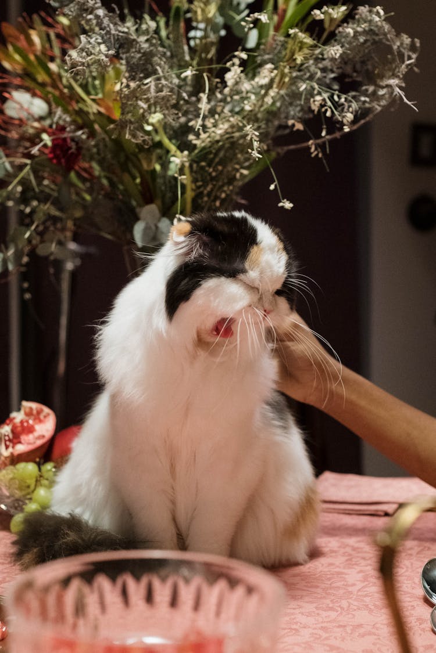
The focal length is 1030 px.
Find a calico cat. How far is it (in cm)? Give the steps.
Pixel: (190, 410)
Opposite edges: (156, 546), (240, 212)
Size in pixels = √((240 - 156)² + (546 - 212)²) = 344 px
Physical size ≈ 34.0 cm
Depth = focal length × physical size / size in pixels = 1030 × 34.0 / 344 = 101.8 cm
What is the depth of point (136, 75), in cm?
113.6
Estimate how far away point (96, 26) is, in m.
1.143
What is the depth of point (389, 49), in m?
1.183
